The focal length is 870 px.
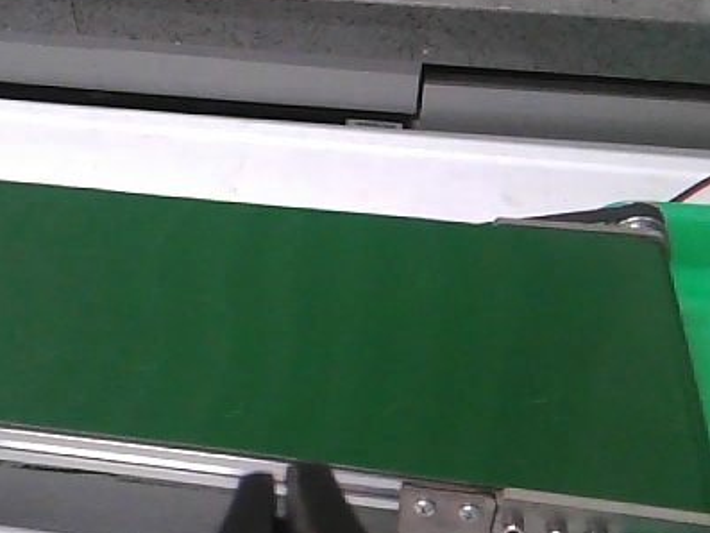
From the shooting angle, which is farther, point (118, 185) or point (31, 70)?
point (31, 70)

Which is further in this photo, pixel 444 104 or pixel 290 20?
pixel 444 104

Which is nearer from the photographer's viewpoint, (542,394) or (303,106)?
(542,394)

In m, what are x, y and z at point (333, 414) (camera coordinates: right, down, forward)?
(-0.008, 0.053, 0.311)

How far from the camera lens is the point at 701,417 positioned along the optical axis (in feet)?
1.046

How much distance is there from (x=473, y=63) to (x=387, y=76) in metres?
0.053

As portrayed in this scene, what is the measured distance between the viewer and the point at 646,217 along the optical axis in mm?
405

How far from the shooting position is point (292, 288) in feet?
1.176

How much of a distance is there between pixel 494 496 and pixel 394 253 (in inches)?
4.87

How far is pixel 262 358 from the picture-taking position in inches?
12.98

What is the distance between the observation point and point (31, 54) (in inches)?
21.71

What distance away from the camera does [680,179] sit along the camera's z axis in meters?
0.519

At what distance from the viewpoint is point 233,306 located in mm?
349

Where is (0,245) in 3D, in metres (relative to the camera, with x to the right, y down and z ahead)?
(-0.154, -0.009, 0.371)

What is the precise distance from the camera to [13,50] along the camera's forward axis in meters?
0.551

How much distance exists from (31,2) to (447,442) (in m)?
0.376

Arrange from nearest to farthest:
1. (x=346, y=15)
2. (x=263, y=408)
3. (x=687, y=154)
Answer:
(x=263, y=408) → (x=346, y=15) → (x=687, y=154)

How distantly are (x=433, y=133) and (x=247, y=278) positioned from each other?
0.753 feet

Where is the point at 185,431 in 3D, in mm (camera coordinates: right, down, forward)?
(-60, 58, 304)

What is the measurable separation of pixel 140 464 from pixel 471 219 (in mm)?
255

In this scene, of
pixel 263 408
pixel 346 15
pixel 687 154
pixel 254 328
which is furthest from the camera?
pixel 687 154

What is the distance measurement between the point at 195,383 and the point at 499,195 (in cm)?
24.9

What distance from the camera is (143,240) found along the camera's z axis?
378 millimetres
